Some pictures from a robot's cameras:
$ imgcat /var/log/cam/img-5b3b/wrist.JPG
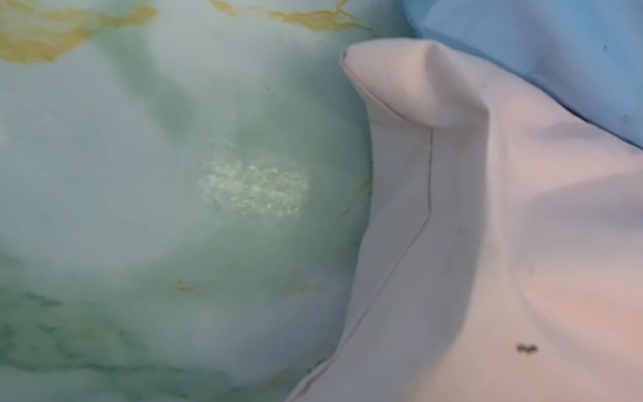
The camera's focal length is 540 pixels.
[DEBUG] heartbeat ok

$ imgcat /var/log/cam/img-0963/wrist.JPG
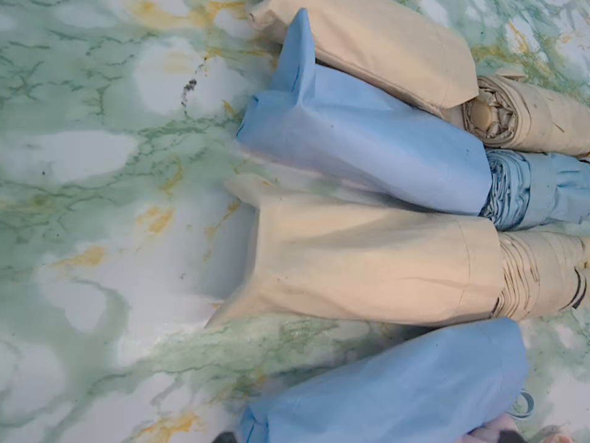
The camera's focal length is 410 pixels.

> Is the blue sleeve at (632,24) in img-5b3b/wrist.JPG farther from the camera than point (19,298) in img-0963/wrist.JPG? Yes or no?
no
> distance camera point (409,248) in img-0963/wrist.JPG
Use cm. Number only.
22.1
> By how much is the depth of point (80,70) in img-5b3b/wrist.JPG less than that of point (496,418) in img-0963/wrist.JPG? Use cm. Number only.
13.3
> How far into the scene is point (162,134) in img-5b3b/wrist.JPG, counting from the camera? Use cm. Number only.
11.2
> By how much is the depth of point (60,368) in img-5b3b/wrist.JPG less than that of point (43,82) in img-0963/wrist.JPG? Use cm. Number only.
9.9
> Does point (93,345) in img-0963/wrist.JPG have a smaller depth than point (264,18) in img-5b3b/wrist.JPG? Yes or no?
no
